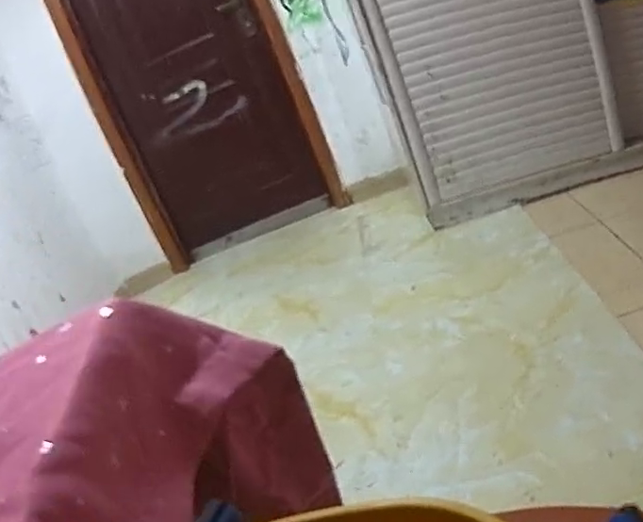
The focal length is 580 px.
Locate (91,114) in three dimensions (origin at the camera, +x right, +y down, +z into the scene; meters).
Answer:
(-1.049, -0.692, 2.444)

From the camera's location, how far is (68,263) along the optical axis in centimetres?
238.4

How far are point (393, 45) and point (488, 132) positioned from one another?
444 millimetres

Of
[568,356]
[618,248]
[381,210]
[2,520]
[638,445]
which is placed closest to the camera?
[2,520]

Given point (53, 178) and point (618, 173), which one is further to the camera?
point (53, 178)

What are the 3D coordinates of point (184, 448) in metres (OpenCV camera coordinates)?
(-0.083, 0.106, 0.322)

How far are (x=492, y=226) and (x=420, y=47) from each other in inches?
25.79

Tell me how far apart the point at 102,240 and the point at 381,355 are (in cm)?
173.4

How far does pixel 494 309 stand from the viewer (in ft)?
4.901

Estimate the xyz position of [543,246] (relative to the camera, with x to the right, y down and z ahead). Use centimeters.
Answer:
(66.9, -5.9, 168.1)

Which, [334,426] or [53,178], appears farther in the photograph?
[53,178]

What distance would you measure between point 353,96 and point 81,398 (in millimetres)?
2327

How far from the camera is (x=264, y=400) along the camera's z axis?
40.7 centimetres

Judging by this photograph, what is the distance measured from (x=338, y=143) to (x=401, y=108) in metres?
0.710

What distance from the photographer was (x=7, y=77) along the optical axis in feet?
7.462

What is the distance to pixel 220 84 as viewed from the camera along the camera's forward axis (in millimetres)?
2458

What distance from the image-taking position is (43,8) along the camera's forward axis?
2.217m

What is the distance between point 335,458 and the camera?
124.2cm

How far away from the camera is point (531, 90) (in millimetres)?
1838

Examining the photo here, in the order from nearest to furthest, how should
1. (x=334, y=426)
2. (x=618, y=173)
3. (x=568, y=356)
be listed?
1. (x=568, y=356)
2. (x=334, y=426)
3. (x=618, y=173)

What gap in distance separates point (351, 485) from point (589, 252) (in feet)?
3.170

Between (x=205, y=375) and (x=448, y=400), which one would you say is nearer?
(x=205, y=375)

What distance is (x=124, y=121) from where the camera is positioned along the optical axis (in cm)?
250.9
